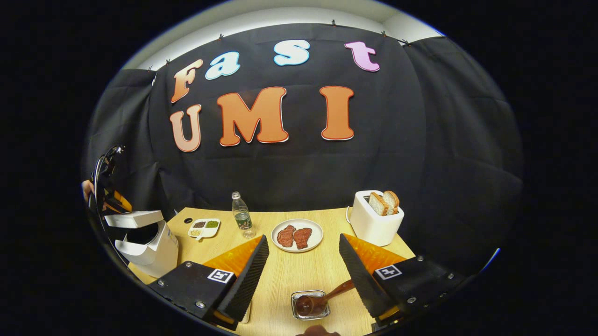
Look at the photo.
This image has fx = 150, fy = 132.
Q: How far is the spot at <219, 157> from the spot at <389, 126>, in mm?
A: approximately 947 mm
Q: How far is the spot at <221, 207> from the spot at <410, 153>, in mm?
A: approximately 1246 mm
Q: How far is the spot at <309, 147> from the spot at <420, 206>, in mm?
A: approximately 762 mm
